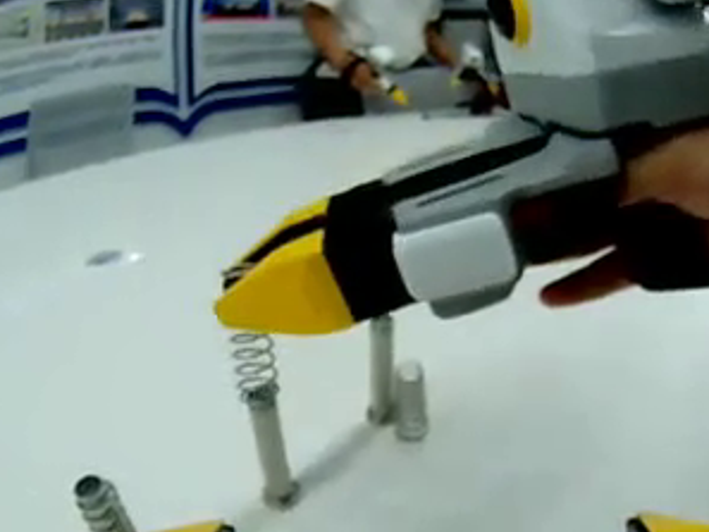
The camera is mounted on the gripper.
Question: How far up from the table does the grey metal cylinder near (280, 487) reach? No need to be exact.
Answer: The grey metal cylinder near (280, 487) rises 57 mm from the table.

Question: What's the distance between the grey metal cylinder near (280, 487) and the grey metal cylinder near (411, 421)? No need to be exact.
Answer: A string stretched from the grey metal cylinder near (280, 487) to the grey metal cylinder near (411, 421) would measure 78 mm.

